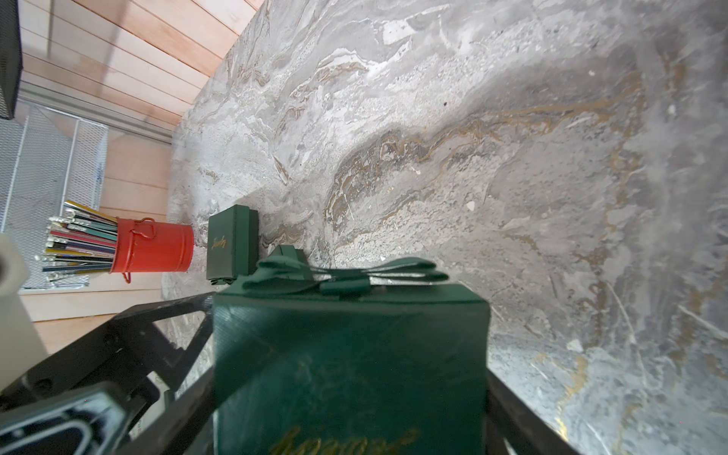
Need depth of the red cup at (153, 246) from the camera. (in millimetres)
approx. 454 mm
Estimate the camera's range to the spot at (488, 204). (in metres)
approx. 0.166 m
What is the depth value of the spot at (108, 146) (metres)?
approx. 0.626 m
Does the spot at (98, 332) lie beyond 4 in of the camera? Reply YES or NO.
YES
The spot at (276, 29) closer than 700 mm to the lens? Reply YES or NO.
YES
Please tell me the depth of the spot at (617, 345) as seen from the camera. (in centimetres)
approx. 12.2 cm
